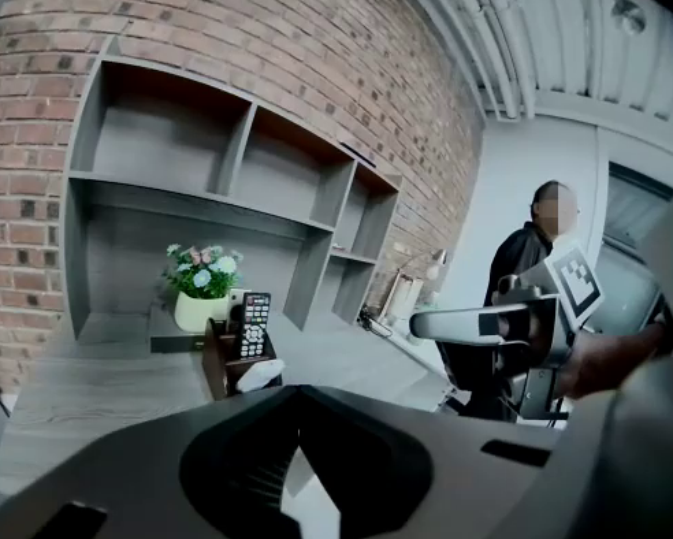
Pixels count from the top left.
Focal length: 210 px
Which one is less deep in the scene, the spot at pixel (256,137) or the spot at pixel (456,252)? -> the spot at pixel (256,137)
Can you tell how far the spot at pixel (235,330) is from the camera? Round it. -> 34 cm
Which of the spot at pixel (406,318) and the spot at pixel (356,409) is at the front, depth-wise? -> the spot at pixel (356,409)
